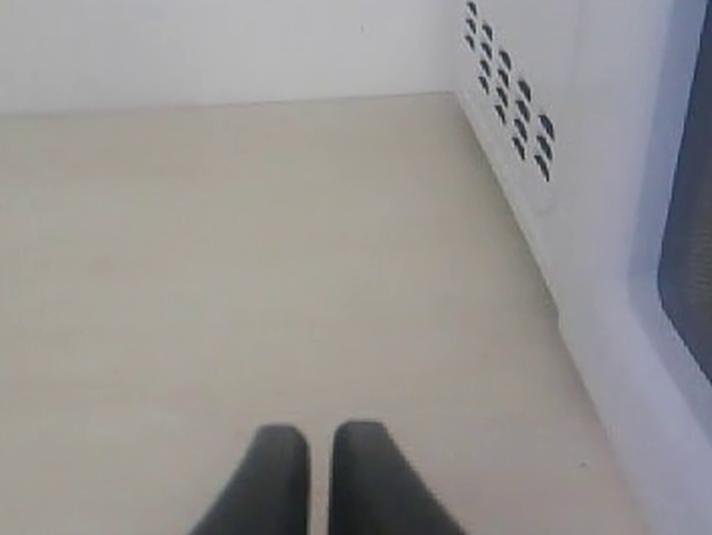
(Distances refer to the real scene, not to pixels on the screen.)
spatial distance the spot at pixel [420, 273] to the spot at pixel [297, 515]: 399 millimeters
depth offset the spot at pixel [436, 108] relative to the spot at pixel [420, 273]: 163 millimeters
camera proximity the spot at pixel [297, 515] vs the spot at pixel [531, 328]: the spot at pixel [297, 515]
range to the spot at pixel [380, 489]: 98 millimeters
distance camera to the spot at pixel [519, 31]: 458 millimeters
3D distance between the spot at pixel [531, 328] and the spot at pixel [436, 108]: 242 millimeters
the spot at pixel [356, 459] depth: 106 millimeters
